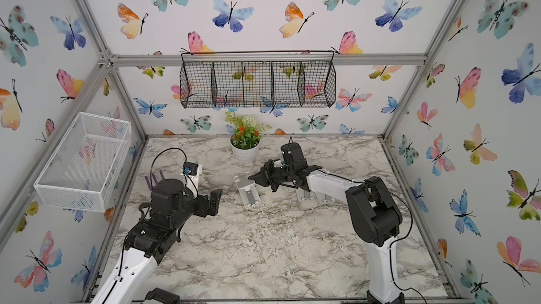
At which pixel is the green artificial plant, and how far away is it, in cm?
(247, 135), 98.3 cm
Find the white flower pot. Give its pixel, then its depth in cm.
(242, 156), 108.2 cm
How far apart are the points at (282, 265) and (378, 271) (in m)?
0.326
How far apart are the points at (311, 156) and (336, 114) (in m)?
0.229
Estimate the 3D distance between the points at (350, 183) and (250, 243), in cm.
44.5
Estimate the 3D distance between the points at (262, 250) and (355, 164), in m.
0.574
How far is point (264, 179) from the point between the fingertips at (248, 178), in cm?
8.3
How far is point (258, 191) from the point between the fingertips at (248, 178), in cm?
12.5
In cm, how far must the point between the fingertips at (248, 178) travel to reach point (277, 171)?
12.8
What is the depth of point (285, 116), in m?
1.196
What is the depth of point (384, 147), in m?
1.223
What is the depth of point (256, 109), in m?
1.172
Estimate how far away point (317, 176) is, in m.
0.721
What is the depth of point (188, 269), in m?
0.850
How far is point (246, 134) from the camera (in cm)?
98.7
